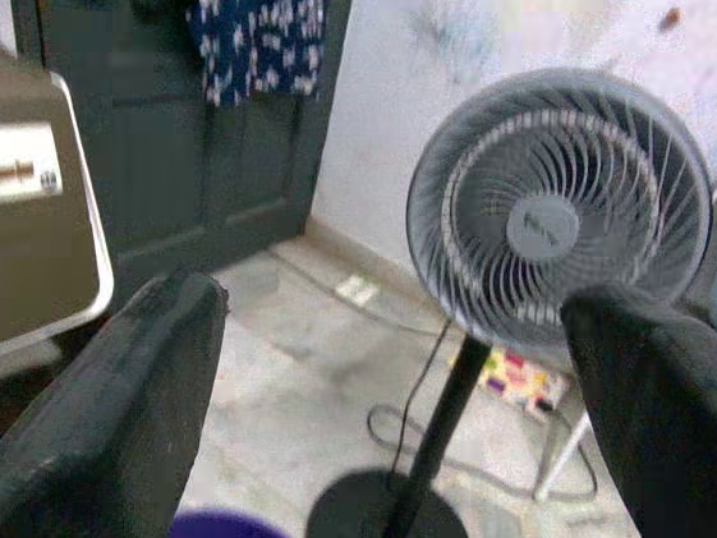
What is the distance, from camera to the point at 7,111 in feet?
1.249

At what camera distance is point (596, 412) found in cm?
9.0

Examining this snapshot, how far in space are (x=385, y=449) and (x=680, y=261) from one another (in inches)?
29.03

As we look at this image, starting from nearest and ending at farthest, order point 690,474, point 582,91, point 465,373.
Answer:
1. point 690,474
2. point 582,91
3. point 465,373

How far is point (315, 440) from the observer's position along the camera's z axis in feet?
3.353

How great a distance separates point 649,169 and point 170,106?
900 millimetres

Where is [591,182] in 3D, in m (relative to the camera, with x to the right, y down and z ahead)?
(0.204, -0.076, 0.456)

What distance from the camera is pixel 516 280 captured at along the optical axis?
50.2cm

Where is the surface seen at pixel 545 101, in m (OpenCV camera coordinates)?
(0.161, -0.145, 0.450)

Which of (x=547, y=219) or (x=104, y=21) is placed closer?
(x=547, y=219)

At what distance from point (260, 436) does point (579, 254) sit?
2.439ft

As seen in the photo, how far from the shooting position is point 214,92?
3.198 feet

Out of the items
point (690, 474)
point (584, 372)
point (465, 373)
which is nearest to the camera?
point (690, 474)

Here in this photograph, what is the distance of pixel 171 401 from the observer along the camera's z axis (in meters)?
0.071

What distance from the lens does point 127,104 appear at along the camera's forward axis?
0.961 metres

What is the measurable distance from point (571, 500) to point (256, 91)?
1.121m

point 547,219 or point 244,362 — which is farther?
point 244,362

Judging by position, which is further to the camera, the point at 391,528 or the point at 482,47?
the point at 482,47

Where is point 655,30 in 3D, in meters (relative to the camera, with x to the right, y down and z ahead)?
(0.583, -0.470, 1.023)

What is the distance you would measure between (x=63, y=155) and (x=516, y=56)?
1040 millimetres

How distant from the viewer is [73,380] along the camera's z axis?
0.201 feet

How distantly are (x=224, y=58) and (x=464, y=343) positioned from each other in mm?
681

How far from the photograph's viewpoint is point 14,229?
0.394 m
